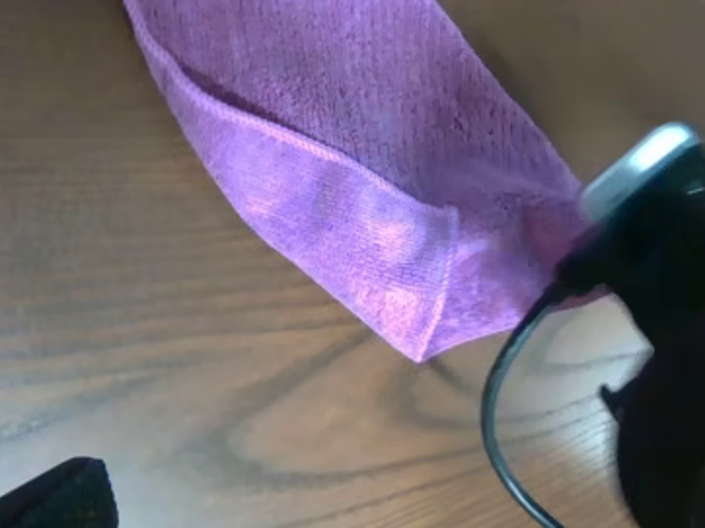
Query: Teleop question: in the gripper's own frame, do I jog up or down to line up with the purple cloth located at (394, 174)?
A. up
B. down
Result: B
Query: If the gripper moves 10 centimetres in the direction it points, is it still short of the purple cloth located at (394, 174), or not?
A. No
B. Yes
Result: B
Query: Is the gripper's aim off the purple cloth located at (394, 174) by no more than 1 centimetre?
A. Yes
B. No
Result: B
